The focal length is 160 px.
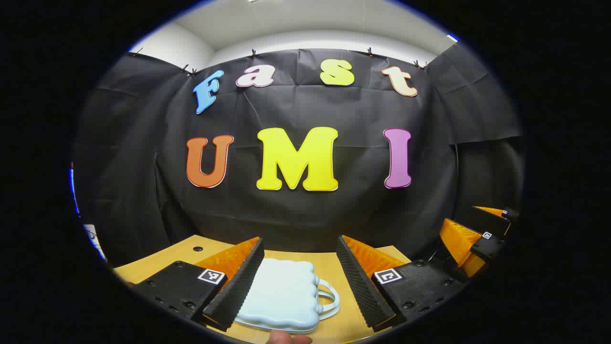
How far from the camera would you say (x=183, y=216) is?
1.665 ft

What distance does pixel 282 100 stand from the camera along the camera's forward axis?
0.519 m

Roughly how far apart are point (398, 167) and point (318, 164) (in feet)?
1.009

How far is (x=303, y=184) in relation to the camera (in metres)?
0.509

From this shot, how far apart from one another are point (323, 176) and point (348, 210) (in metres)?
0.168

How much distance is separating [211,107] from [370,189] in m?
0.779

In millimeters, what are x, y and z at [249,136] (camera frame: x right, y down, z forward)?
(-204, -154, 518)

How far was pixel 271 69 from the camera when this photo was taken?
1.712ft

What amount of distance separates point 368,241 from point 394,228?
0.398ft

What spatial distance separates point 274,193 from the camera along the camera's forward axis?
51.3 centimetres

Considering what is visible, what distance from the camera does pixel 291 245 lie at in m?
0.511

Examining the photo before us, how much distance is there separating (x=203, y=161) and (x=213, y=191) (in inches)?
5.95

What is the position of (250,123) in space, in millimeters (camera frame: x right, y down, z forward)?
(-206, -217, 519)

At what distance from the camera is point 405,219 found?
0.497 metres

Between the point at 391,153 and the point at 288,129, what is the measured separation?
39.3cm

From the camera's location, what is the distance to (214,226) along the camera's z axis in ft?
1.692

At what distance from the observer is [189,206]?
1.706 feet

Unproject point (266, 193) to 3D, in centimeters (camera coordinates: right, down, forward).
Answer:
(-13.5, 8.0, 51.3)
